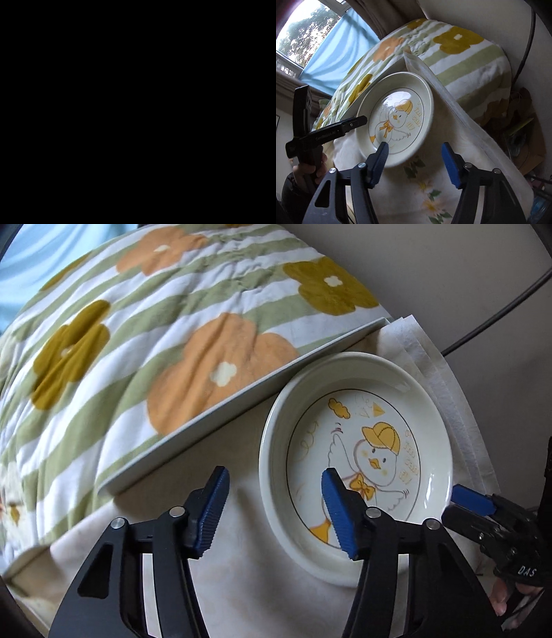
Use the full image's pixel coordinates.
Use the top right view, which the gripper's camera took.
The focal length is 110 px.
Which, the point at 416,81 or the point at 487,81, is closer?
the point at 416,81

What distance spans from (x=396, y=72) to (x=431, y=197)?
241 mm

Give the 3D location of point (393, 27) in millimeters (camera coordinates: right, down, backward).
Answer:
(-218, -939, -796)

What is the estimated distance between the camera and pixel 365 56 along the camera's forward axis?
0.791 metres

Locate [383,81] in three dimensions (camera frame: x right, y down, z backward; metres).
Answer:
(-0.064, -0.074, -0.206)

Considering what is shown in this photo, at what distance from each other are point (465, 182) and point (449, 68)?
0.430m

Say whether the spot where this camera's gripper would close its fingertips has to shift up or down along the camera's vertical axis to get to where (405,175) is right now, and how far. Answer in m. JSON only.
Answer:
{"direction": "down", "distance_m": 0.059}

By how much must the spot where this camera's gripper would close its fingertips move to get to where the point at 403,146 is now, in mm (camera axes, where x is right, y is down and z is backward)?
(-18, 10, -33)

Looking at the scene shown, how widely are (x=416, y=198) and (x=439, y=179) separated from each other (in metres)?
0.051

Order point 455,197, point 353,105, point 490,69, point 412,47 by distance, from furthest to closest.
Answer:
point 412,47, point 490,69, point 353,105, point 455,197

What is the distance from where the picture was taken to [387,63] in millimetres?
596

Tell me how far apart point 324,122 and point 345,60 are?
795 mm

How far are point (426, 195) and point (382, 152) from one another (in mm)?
104

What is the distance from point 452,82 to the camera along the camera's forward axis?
0.372 metres

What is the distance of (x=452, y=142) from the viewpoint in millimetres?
139

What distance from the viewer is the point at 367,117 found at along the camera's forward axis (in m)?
0.217

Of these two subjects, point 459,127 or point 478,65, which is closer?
point 459,127

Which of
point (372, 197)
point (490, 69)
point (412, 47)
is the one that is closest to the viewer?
point (372, 197)

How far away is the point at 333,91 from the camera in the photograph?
1197 millimetres

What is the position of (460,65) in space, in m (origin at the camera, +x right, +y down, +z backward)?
(0.191, -0.214, -0.367)

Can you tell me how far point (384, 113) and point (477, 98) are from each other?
13.81 inches

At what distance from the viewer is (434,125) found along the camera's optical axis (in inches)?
6.30

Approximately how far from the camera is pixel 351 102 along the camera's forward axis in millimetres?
663

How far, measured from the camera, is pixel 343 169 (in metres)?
0.239

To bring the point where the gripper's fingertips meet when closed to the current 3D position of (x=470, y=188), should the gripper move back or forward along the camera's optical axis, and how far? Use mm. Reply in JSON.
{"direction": "back", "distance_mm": 79}

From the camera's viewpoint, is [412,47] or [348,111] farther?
[412,47]

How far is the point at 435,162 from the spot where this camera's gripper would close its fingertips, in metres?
0.043
